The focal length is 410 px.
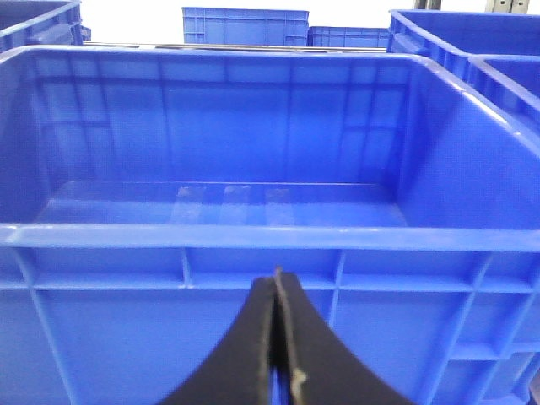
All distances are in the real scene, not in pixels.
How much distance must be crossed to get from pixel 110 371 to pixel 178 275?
3.33 inches

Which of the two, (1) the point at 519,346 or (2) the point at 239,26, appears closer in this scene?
(1) the point at 519,346

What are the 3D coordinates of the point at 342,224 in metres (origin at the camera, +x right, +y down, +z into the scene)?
(0.084, 0.034, 0.460)

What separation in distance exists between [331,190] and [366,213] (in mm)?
56

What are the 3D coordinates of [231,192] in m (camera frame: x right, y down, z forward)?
(-0.043, 0.000, 0.502)

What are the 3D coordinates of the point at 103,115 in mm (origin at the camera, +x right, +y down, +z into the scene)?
(-183, -86, 465)

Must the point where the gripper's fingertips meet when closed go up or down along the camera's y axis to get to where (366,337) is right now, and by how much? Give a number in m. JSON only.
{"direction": "down", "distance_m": 0.044}

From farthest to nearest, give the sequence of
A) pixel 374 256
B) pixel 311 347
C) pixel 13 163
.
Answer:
pixel 13 163 > pixel 374 256 > pixel 311 347

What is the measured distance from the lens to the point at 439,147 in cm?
38.7

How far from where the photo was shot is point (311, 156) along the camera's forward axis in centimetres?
50.2

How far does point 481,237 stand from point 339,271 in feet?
0.205

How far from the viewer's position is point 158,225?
180 mm

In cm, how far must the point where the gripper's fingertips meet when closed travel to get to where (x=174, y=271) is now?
8.4

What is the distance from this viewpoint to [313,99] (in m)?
0.464

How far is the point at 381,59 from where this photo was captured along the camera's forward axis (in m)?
0.445

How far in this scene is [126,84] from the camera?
0.448 metres

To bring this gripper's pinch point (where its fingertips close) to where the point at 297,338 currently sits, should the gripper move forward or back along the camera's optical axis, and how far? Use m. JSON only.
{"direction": "back", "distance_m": 0.036}

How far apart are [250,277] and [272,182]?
0.334m

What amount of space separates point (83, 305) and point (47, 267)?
27mm

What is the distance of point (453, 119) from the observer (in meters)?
0.363

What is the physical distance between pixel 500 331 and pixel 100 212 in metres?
0.394

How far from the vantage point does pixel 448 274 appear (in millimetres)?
194

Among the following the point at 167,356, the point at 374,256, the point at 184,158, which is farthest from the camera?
the point at 184,158

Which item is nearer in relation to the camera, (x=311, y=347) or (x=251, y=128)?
(x=311, y=347)

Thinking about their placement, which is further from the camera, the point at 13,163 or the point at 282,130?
the point at 282,130

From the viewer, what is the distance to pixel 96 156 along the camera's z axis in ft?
1.614

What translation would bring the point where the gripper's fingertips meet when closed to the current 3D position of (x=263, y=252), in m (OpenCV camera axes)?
(-0.005, -0.005, 0.067)
